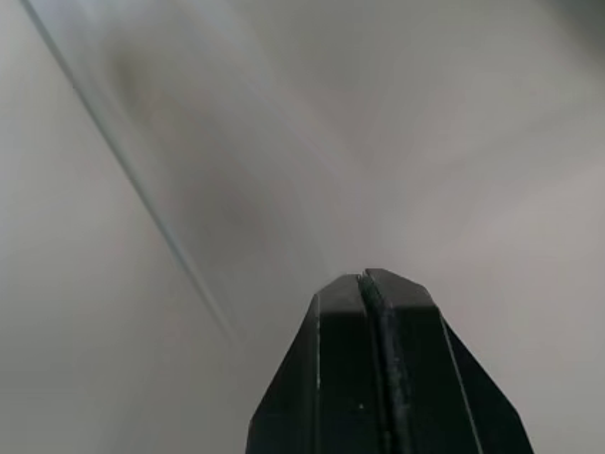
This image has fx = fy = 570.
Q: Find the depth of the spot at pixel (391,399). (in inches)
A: About 2.4 inches
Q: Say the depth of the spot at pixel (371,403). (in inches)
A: About 2.4 inches
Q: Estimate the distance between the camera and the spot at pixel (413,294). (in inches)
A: About 3.0 inches
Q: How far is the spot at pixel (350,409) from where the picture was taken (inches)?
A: About 2.4 inches
